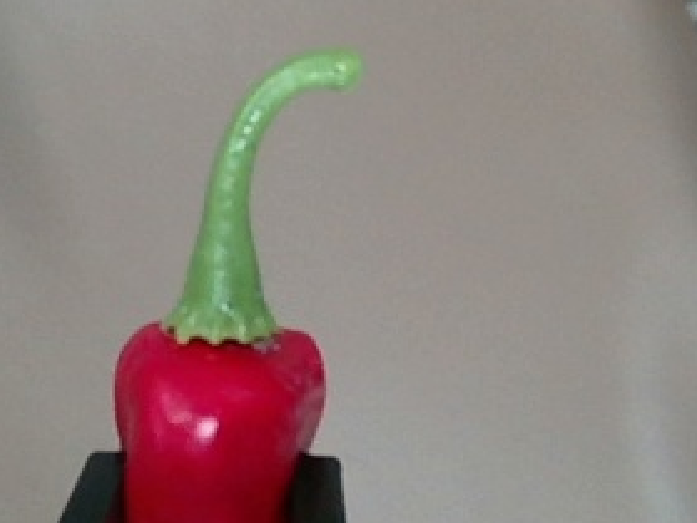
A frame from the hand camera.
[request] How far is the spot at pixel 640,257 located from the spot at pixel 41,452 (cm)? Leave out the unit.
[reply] 33.2
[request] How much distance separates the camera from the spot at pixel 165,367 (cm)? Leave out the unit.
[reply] 15.0
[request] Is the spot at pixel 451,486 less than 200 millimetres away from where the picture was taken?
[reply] no
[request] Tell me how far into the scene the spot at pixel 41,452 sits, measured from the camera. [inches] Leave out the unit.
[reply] 18.6
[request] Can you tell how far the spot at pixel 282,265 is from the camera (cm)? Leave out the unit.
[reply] 49.2
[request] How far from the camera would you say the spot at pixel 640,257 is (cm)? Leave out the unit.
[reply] 54.0
